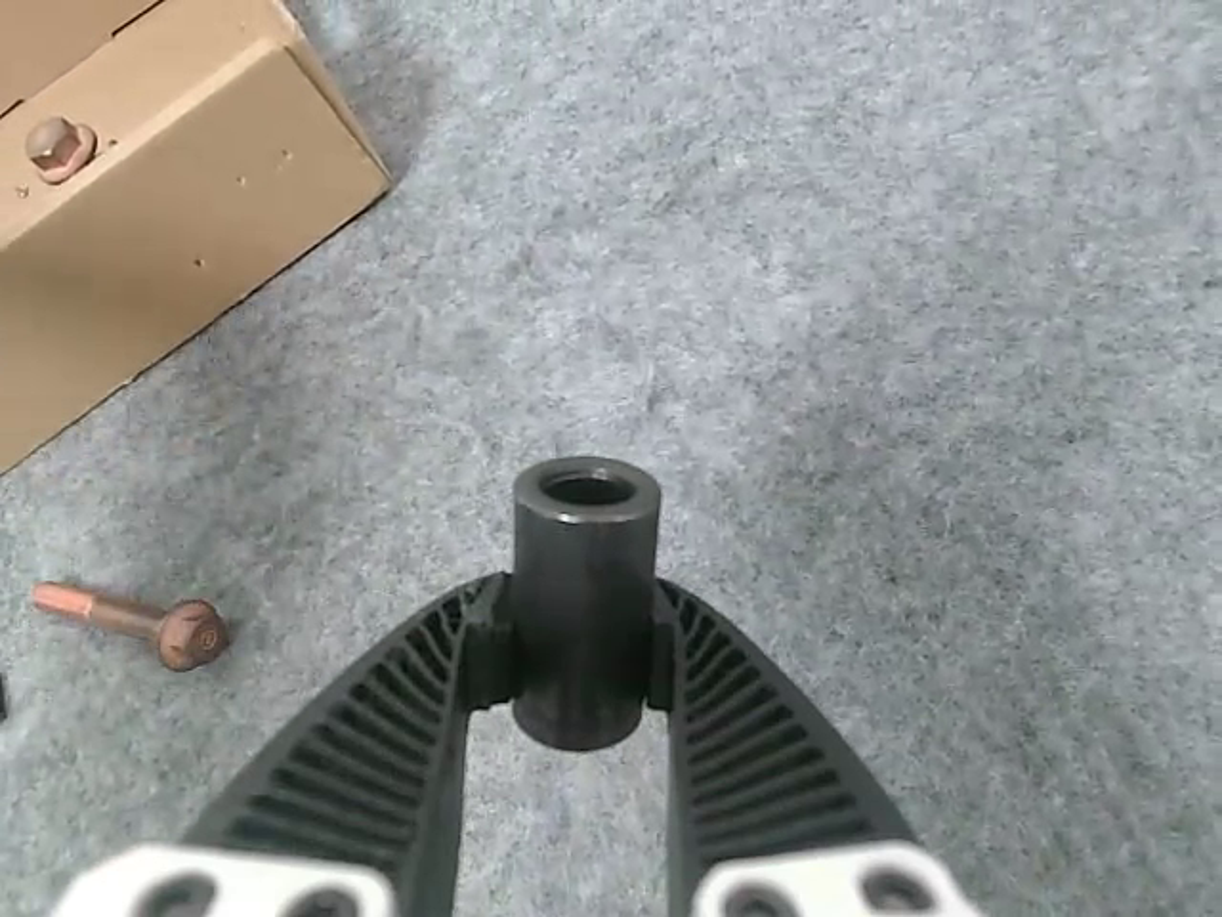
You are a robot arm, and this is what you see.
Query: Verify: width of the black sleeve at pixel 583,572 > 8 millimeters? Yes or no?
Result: Yes
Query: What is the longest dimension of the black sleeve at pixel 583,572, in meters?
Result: ~0.04 meters
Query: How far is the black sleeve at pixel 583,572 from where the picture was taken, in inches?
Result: ~5 inches
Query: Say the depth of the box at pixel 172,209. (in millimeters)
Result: ~268 millimeters
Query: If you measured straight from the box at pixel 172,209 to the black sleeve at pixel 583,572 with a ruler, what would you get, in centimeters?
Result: ~22 centimeters
